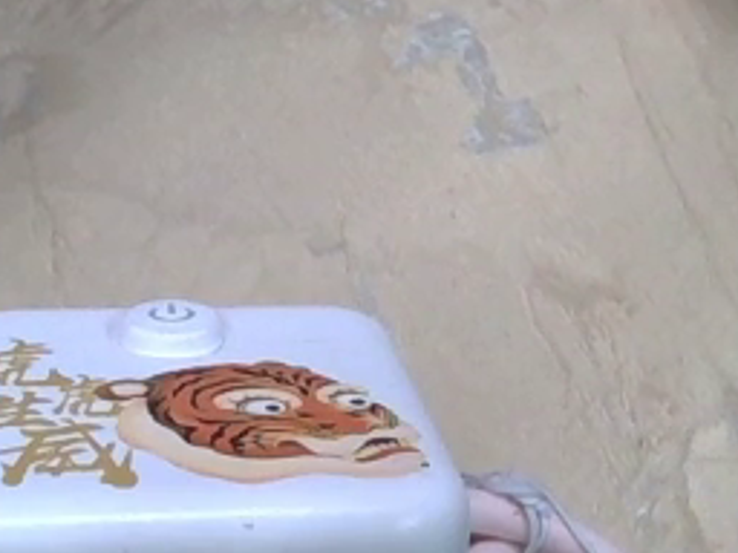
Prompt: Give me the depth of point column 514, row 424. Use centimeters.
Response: 38.0 cm

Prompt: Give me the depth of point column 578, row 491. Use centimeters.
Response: 37.6 cm

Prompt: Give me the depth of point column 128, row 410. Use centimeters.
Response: 12.5 cm

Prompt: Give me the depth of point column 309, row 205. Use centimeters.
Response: 39.3 cm

